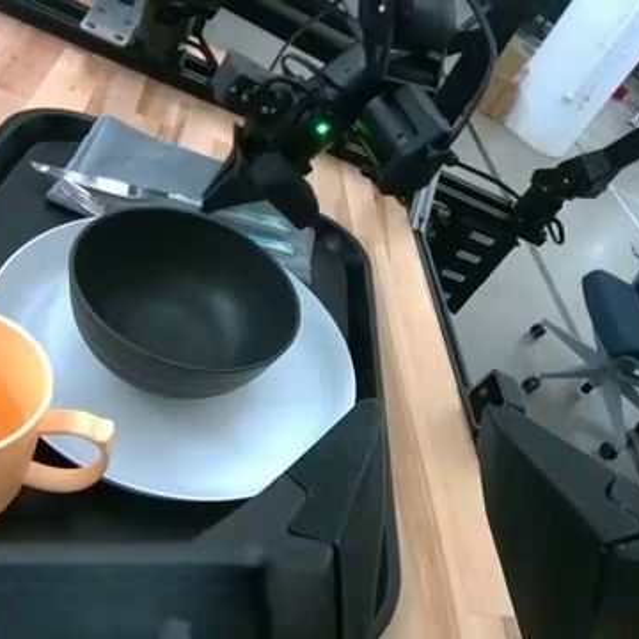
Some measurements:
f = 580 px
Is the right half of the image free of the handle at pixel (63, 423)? yes
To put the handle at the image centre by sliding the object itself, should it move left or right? right
